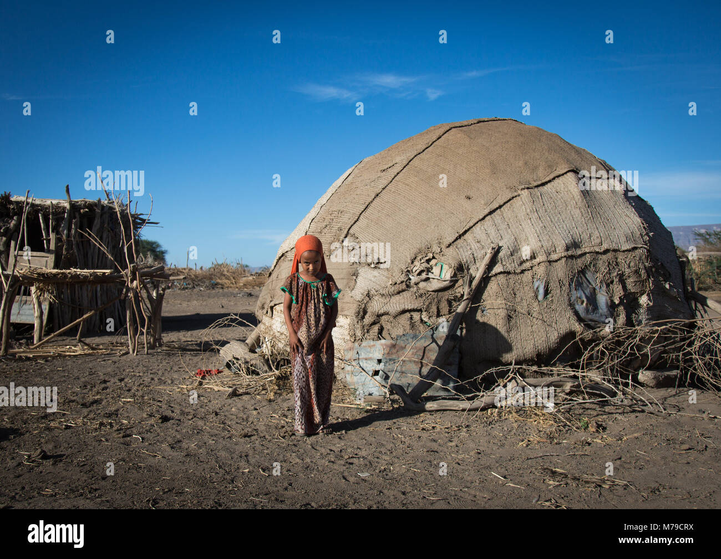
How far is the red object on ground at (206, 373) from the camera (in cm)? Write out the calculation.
Opposite edges: (195, 373), (221, 373)
True size ≈ 34.2 cm
Size in the image = 221 - 195 = 26 px
Focal length ≈ 500 px
Depth = focal length × true size / size in the image = 500 × 34.2 / 26 = 657.7 cm
